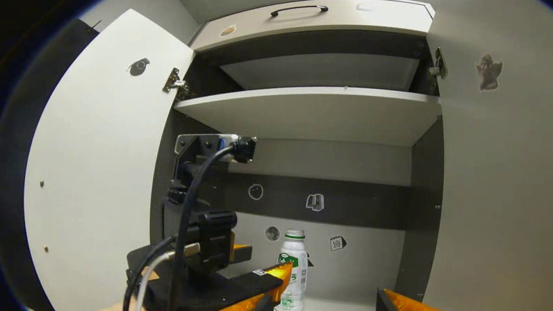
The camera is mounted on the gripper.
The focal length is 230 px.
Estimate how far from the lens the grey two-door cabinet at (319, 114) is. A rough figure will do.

Around 39 centimeters.

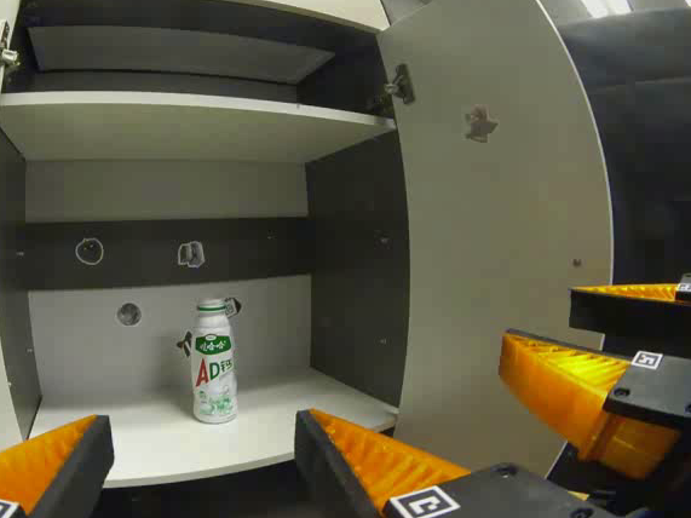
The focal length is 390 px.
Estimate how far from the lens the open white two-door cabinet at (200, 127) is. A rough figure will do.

Around 42 centimeters.

